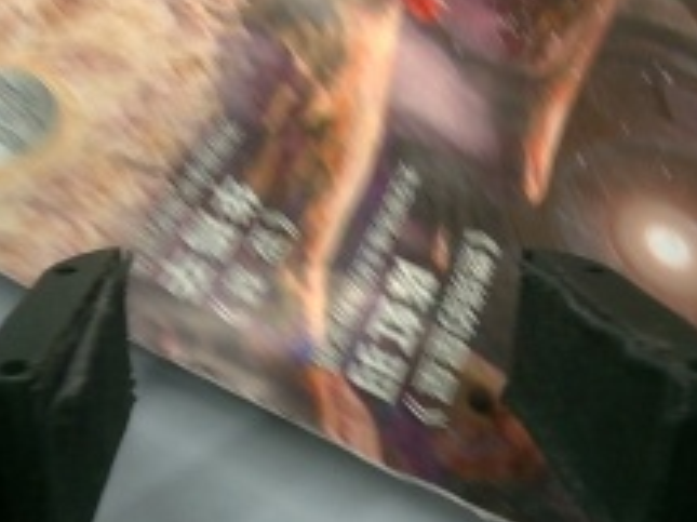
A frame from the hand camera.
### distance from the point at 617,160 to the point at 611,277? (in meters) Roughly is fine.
0.06 meters.

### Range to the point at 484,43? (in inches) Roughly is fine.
6 inches.

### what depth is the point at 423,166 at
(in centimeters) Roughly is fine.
13 centimeters.

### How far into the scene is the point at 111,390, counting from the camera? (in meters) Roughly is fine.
0.08 meters.

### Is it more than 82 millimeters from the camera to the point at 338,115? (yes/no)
Yes.

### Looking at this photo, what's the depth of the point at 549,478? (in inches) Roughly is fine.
4 inches.

